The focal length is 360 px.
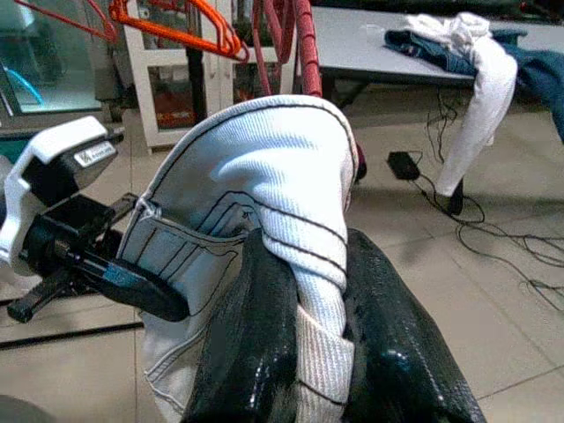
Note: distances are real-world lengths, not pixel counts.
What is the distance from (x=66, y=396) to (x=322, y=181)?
3.532ft

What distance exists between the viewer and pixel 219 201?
107 mm

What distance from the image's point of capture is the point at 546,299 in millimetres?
1099

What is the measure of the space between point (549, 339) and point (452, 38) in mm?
862

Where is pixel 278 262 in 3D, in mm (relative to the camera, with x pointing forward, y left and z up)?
(69, 1, -11)

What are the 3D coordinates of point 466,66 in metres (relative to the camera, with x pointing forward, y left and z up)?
(0.728, -0.377, 0.286)

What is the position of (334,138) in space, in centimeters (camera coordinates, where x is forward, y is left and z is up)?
(7.8, -1.1, 1.5)

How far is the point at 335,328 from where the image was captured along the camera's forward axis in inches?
2.49

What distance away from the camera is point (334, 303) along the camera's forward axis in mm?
64

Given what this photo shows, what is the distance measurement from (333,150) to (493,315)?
119.7 centimetres

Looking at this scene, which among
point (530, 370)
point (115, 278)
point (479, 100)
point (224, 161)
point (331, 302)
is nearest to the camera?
point (331, 302)

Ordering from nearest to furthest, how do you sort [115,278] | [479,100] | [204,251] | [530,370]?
1. [204,251]
2. [115,278]
3. [479,100]
4. [530,370]

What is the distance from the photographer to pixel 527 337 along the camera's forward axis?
3.282 ft

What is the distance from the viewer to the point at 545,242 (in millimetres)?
1285

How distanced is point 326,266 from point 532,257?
57.20 inches

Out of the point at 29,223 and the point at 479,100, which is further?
the point at 479,100

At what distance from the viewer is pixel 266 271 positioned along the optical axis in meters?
0.066

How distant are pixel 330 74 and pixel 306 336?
73.3cm

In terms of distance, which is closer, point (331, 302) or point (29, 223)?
point (331, 302)

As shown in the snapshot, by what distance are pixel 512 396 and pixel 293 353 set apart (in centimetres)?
111.2

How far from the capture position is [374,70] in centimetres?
72.2

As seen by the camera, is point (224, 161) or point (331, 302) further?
point (224, 161)

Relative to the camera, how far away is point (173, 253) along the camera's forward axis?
142mm
